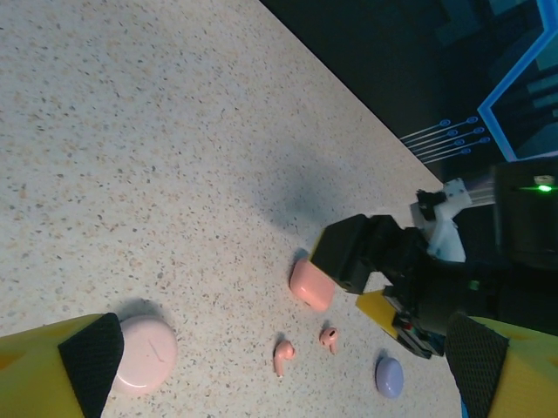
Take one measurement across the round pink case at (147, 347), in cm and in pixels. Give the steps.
True span ≈ 4.8 cm
Endpoints: (143, 393), (151, 315)
Span in the image = sqrt((151 - 143)^2 + (393 - 315)^2) = 78 px
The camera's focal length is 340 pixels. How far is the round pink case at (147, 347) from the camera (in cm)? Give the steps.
Depth = focal length * true span / span in the image = 340 * 4.8 / 78 = 20.9 cm
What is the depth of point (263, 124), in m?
0.375
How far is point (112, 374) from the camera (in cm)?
9.1
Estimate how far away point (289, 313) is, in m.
0.349
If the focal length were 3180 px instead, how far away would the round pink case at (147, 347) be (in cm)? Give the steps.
Depth = focal length * true span / span in the image = 3180 * 4.8 / 78 = 195.7 cm
